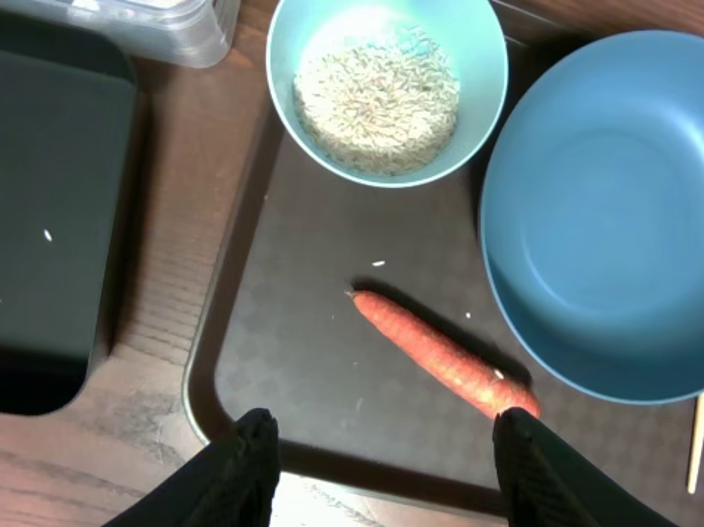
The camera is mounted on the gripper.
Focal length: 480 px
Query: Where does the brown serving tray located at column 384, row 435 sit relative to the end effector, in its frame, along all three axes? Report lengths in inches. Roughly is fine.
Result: 0 inches to the right, 6 inches down, 6 inches forward.
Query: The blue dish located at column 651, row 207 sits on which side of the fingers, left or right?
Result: Right.
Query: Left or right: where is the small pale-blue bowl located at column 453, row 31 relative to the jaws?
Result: Right.
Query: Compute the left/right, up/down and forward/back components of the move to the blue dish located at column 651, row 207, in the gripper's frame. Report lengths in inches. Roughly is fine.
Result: 7 inches to the right, 1 inch down, 9 inches forward.
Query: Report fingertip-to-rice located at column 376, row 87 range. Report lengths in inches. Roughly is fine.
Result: 8 inches.
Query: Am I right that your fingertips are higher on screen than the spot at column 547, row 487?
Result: Yes.
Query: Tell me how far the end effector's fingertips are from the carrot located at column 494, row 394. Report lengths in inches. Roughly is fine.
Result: 8 inches.
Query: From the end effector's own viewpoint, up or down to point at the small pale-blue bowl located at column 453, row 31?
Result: Up.
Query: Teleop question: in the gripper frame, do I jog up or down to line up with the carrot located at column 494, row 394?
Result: In the gripper's frame, the vertical direction toward the carrot located at column 494, row 394 is down.
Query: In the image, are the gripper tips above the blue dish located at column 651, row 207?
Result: No.
